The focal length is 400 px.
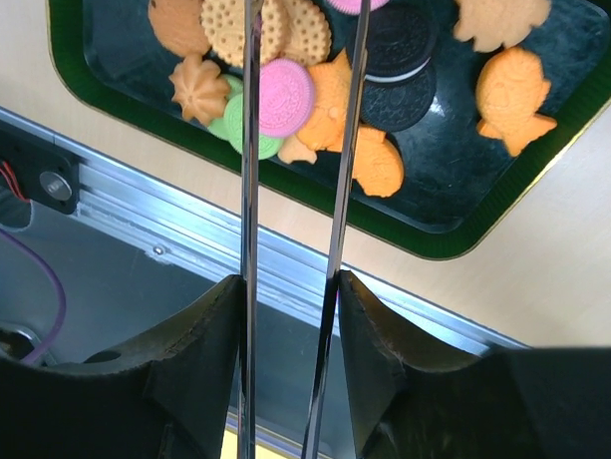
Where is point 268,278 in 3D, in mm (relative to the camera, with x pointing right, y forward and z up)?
(-35, 373, -47)

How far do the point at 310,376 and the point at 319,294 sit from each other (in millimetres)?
135

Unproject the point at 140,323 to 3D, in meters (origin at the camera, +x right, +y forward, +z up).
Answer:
(-0.198, 0.467, -0.113)

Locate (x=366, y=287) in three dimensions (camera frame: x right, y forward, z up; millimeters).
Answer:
(18, 120, -18)

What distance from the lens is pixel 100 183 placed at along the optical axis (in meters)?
0.352

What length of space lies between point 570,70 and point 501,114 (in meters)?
0.042

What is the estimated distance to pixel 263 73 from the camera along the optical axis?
228mm

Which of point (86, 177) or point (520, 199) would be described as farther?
point (86, 177)

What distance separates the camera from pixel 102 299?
45.7cm

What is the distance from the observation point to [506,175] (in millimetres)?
257

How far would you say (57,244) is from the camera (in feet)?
1.367

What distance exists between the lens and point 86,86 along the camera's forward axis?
27.8 centimetres

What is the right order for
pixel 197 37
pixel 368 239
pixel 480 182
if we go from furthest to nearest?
pixel 368 239
pixel 480 182
pixel 197 37

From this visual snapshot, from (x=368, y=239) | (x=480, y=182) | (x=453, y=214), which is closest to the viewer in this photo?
(x=480, y=182)

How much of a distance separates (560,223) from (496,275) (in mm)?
63

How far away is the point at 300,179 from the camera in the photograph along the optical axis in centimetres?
29.5

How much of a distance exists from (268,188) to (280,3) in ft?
0.399

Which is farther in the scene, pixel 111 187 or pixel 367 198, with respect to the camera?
pixel 111 187

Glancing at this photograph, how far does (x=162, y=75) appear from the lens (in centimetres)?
27.1

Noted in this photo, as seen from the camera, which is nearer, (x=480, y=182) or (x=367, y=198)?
(x=480, y=182)

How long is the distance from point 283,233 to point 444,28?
19.2 cm

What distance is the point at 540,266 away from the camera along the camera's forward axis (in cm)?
29.7

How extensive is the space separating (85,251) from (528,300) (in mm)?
427
